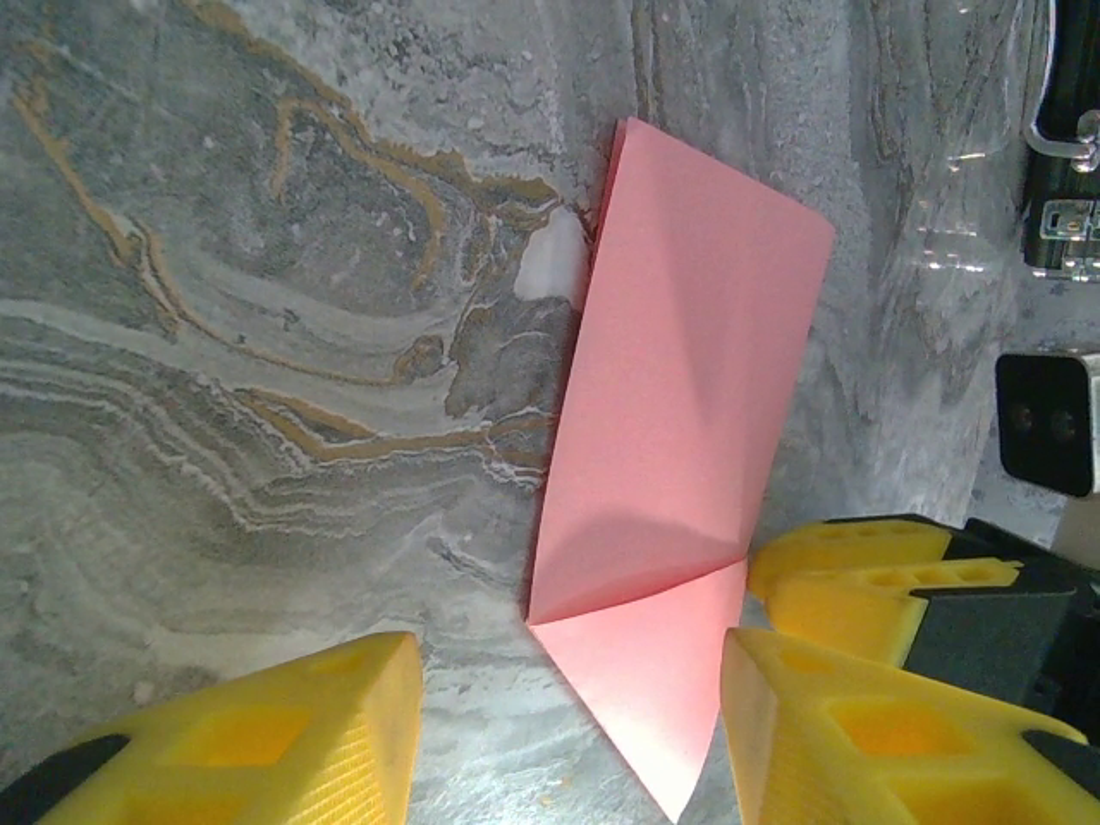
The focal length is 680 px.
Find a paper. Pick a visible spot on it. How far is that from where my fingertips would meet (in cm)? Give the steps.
Where the fingertips would meet: pixel (567, 667), depth ≈ 9.3 cm
Paper: pixel (688, 378), depth ≈ 16.2 cm
Forward = object depth - fingertip depth = 16.2 - 9.3 = 6.9 cm
Right of the fingertips ≈ 3.0 cm
Down from the fingertips ≈ -4.3 cm
Distance = √(forward² + right² + down²) = √(6.9² + 3.0² + (-4.3)²) = 8.7 cm
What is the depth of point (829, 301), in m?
0.226
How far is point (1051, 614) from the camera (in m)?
0.166
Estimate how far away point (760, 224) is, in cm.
17.3
